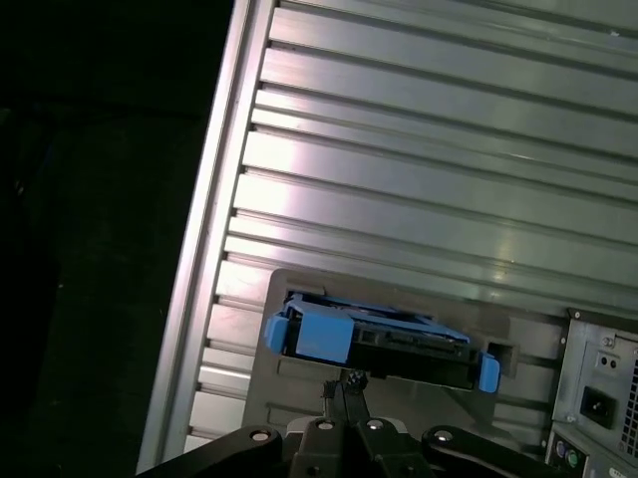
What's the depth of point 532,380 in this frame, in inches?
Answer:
14.0
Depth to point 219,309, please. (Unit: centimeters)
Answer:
35.2
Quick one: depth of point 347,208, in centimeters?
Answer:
35.7
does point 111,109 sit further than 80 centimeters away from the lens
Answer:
yes
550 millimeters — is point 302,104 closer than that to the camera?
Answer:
yes
